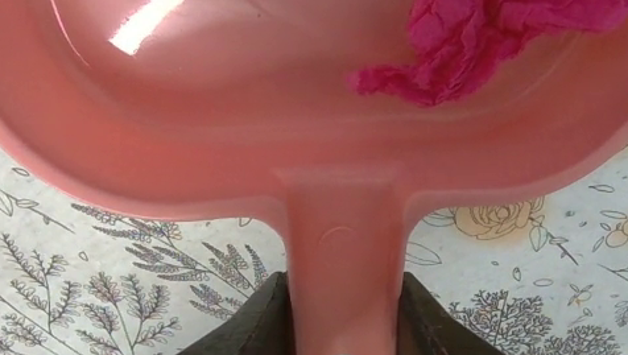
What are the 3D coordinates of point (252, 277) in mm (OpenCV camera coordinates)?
(-21, 35, 200)

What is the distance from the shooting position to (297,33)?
13.4 cm

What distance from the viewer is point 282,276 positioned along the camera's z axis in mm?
136

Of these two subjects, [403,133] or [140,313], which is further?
[140,313]

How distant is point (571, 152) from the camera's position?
117 millimetres

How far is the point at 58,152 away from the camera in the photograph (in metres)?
0.113

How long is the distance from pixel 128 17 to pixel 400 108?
0.064 m

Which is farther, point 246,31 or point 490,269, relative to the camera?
point 490,269

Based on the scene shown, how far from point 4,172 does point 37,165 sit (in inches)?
2.85

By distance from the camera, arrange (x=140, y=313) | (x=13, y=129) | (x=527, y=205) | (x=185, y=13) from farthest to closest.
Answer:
(x=140, y=313) → (x=527, y=205) → (x=185, y=13) → (x=13, y=129)

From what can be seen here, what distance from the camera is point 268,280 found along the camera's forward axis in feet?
0.437

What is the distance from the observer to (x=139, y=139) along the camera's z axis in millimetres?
127

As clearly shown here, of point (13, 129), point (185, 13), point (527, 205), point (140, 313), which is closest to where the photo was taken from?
point (13, 129)

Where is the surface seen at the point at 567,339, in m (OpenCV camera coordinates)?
(0.106, 0.067, 0.227)

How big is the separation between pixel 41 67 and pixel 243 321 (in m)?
0.066

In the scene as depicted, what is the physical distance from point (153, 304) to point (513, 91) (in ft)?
0.473

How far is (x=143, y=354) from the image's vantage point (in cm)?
22.6

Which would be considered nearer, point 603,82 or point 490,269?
point 603,82

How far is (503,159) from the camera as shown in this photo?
12.4 cm

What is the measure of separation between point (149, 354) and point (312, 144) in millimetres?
140

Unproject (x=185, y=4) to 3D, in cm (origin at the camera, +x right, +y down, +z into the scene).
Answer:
(-2.8, -3.8, 13.1)

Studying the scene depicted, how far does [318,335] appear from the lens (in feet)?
0.421

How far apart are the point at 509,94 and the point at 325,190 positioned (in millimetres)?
52
